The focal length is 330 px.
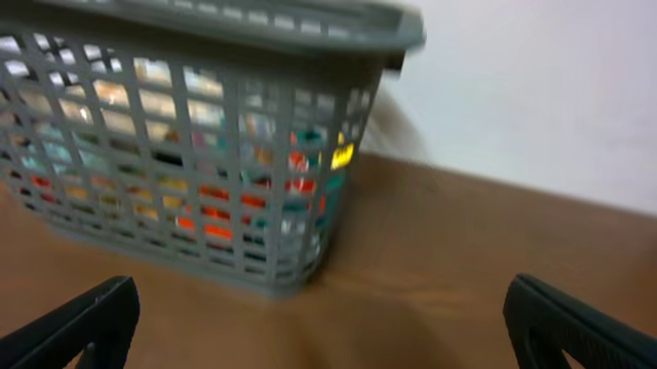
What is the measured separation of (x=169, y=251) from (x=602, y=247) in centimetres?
61.9

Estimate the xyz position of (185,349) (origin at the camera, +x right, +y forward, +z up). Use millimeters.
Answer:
(-128, 302, -152)

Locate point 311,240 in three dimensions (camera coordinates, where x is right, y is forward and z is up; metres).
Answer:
(-0.013, 0.304, -0.052)

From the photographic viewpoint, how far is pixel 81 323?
0.234 feet

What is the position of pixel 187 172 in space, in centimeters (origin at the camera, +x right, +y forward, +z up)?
(-10.8, 25.9, 0.8)

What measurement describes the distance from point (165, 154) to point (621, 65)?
66.0 cm

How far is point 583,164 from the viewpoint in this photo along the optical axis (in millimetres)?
608

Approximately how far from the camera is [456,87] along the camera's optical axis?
0.58m

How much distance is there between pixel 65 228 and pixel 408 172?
0.52m

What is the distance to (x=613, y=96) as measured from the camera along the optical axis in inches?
21.25

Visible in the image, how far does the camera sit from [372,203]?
20.96 inches

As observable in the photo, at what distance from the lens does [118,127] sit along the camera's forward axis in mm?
252

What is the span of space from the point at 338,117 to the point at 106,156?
0.20 metres

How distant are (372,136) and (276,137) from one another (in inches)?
18.30

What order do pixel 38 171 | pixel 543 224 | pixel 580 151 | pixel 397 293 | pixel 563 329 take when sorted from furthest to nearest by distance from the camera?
pixel 580 151 → pixel 543 224 → pixel 397 293 → pixel 38 171 → pixel 563 329

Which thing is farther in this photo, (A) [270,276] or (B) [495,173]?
(B) [495,173]

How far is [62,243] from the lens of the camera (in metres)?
0.38

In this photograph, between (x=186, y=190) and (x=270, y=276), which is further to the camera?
(x=270, y=276)

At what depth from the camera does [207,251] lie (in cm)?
31.9

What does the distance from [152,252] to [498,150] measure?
0.60 meters

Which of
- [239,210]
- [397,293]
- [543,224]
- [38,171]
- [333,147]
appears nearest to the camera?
[333,147]

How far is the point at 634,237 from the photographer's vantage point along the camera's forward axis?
551mm

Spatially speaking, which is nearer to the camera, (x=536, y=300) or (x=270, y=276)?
(x=536, y=300)
